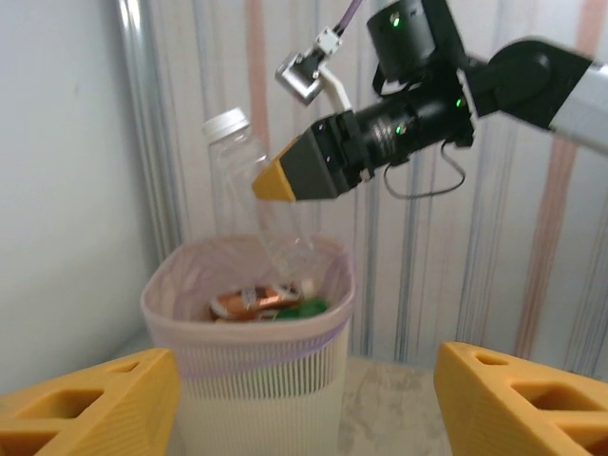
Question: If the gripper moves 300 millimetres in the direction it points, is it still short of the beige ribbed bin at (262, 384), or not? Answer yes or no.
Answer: No.

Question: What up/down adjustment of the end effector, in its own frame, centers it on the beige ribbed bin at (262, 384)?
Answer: Go 253 millimetres down.

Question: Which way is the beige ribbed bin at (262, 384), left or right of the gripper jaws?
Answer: Pretty sure it's left.

